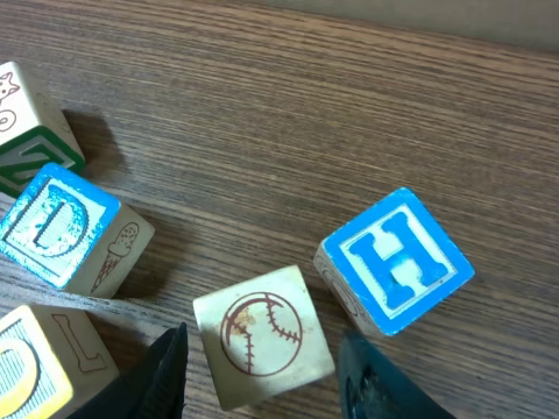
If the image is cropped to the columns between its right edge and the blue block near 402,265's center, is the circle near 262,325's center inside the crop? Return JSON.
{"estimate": "no"}
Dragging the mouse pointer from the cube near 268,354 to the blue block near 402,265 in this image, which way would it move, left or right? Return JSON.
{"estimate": "right"}
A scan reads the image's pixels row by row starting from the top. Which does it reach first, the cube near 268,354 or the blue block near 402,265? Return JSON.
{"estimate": "the blue block"}
